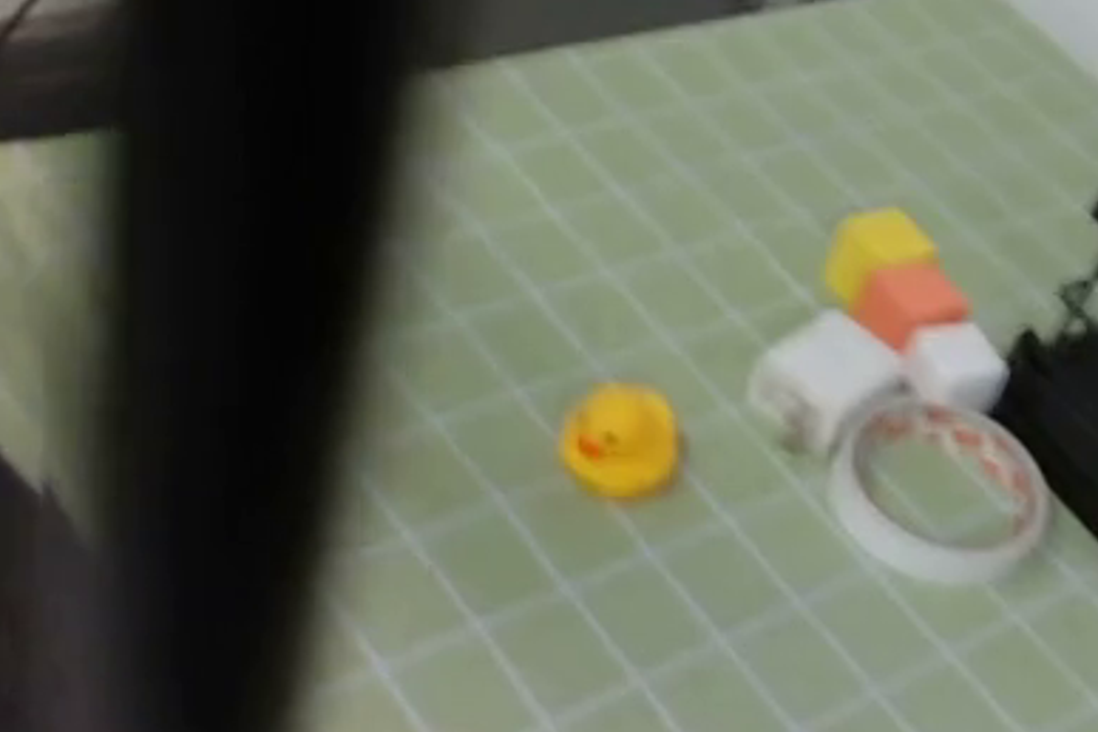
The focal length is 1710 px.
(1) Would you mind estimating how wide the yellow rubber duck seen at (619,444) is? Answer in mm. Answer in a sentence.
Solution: The yellow rubber duck seen at (619,444) is approximately 44 mm in width.
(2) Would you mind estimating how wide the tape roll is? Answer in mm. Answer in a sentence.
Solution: The tape roll is approximately 89 mm in width.
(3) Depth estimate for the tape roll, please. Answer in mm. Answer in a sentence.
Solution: The camera sees the tape roll at a depth of 725 mm.
